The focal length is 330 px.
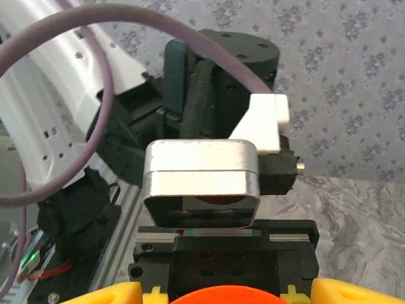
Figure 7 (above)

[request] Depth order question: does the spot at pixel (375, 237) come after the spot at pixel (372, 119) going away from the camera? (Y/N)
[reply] N
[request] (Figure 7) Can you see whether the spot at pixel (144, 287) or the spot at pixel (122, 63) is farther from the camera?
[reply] spot at pixel (122, 63)
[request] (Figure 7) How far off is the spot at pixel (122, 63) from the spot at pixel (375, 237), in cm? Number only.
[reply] 50.5
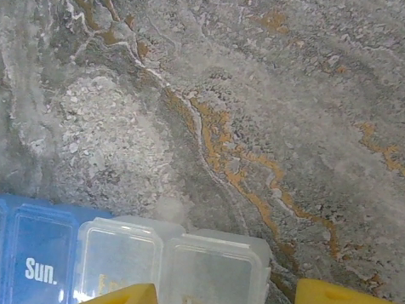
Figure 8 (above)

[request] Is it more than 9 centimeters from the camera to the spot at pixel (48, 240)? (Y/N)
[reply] Y
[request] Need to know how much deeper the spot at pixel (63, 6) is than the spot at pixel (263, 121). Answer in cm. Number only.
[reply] 3.0
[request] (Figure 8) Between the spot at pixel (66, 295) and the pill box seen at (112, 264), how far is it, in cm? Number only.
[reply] 2.0
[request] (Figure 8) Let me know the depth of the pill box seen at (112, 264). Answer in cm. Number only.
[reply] 9.8
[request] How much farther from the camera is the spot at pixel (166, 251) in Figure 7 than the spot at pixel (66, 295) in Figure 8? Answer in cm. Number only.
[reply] 6.4
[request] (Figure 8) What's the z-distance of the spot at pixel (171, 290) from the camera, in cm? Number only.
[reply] 9.1
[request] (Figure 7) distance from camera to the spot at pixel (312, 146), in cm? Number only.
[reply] 73.0
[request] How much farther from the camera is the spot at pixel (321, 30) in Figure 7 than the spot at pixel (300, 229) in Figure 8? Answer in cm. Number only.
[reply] 49.3
